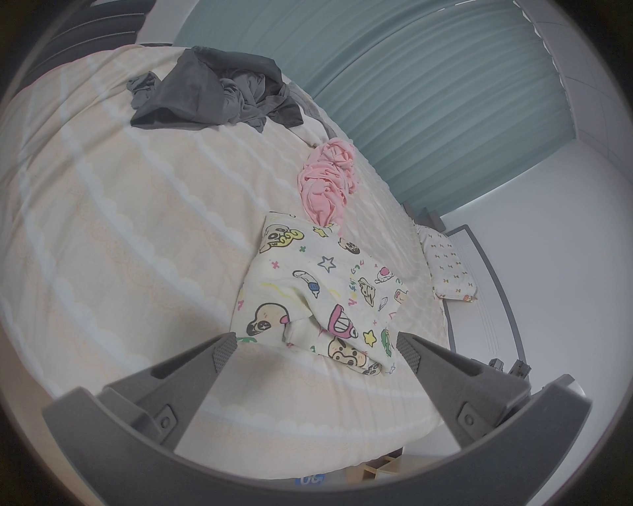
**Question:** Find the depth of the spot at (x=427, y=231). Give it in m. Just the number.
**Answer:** 1.229

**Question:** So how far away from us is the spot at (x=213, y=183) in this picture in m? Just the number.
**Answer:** 0.185

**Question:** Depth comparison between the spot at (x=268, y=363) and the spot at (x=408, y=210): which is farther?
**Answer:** spot at (x=408, y=210)

